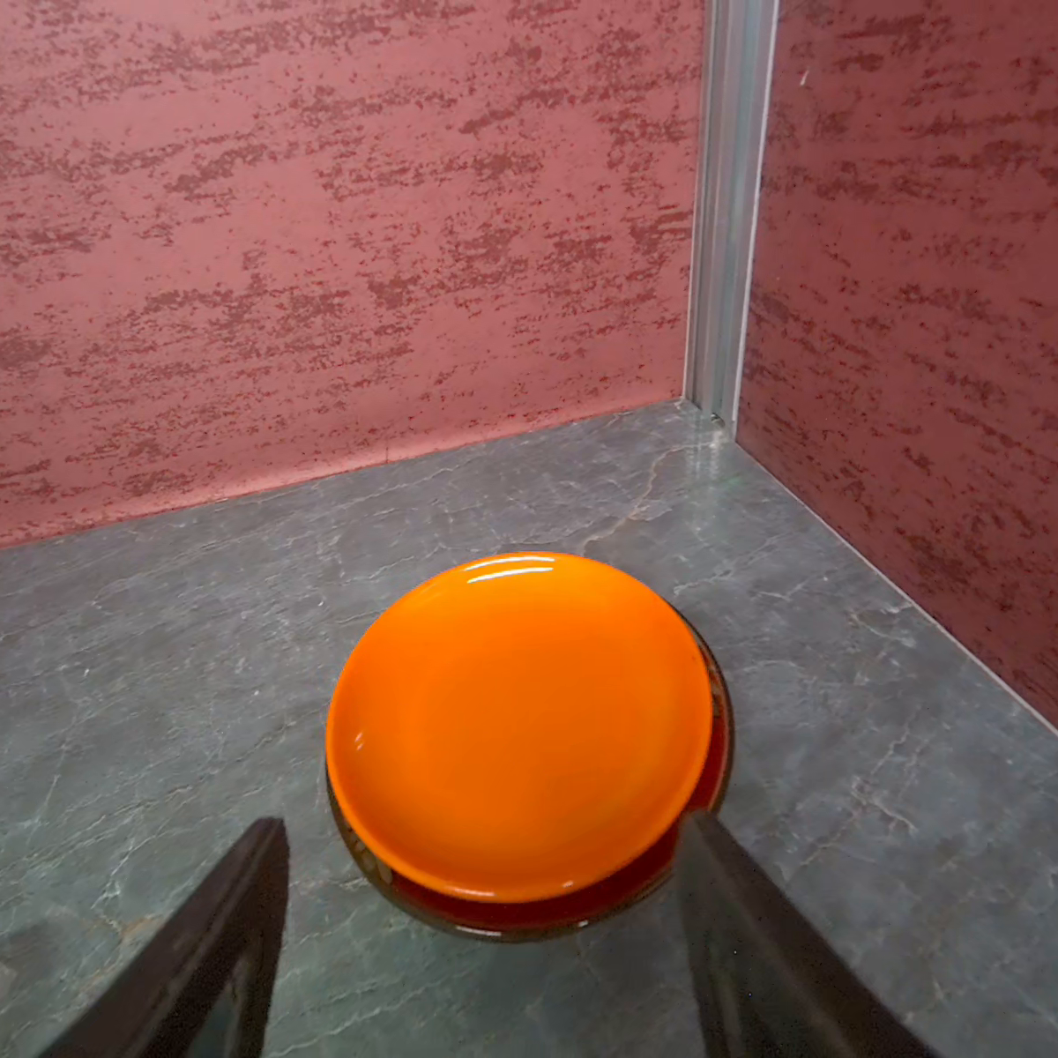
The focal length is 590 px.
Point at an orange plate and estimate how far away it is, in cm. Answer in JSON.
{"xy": [521, 707], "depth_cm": 25.3}
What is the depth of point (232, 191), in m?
0.384
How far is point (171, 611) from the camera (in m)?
0.363
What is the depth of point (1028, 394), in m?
0.259
